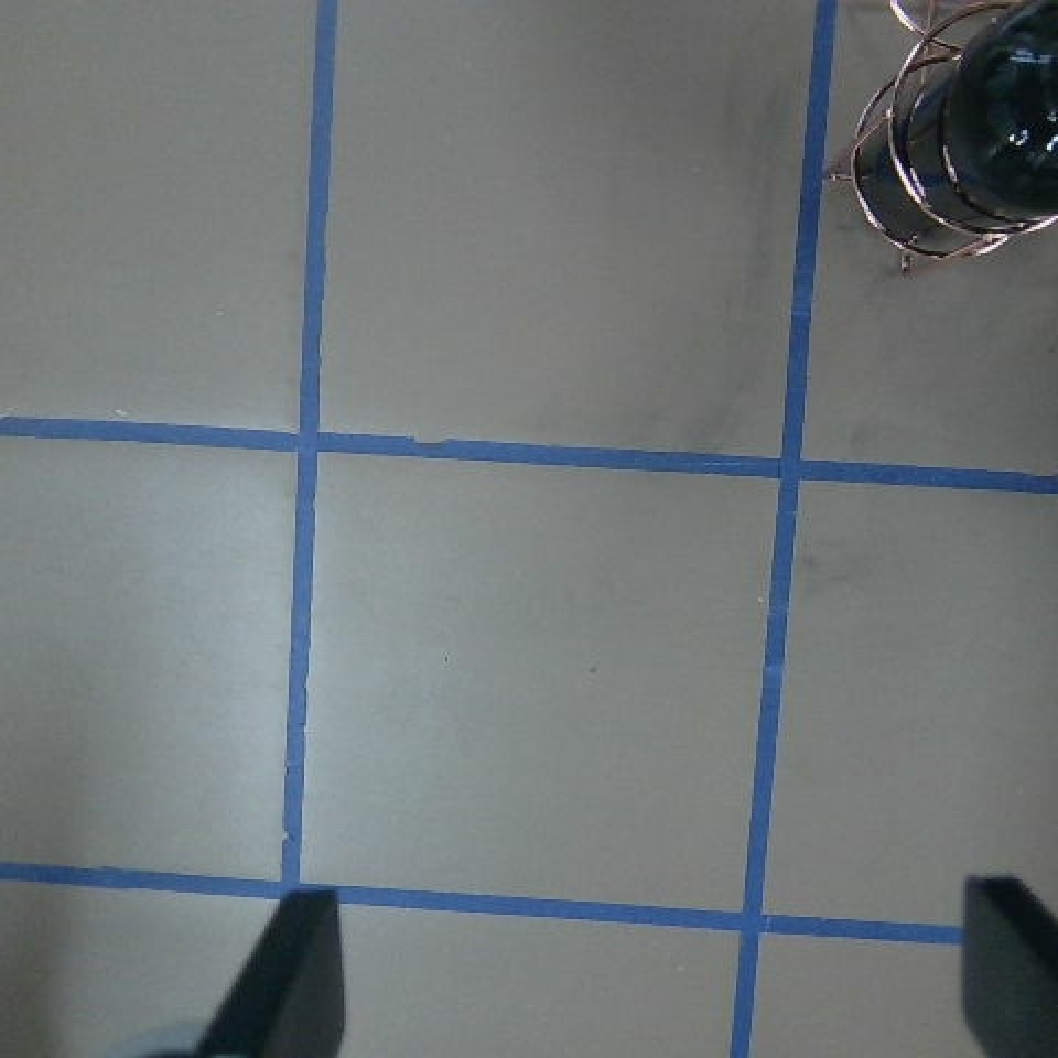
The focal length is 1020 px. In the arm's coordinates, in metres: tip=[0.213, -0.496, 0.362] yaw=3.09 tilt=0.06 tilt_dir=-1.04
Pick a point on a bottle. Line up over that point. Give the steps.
Bottle: at (1021, 131)
Where the gripper would land: (620, 613)
Gap right in the picture: about 0.130 m
Gap up in the picture: about 0.179 m
Picture right, in the arm's axes = (cos(yaw), sin(yaw)) = (cos(3.09), sin(3.09)) = (-0.999, 0.052)
Picture up, in the arm's axes = (-sin(yaw), cos(yaw)) = (-0.052, -0.999)
Move = gap right * picture right + gap up * picture up = 0.130 * (-0.999, 0.052) + 0.179 * (-0.052, -0.999) = (-0.139, -0.172) m
Goal = tip + move = (0.213, -0.496) + (-0.139, -0.172) = (0.074, -0.668) m
Distance to move = sqrt((-0.139)^2 + (-0.172)^2) = 0.221 m
Lined up before moving (within 0.02 m)? 0.221 >= 0.02, so no
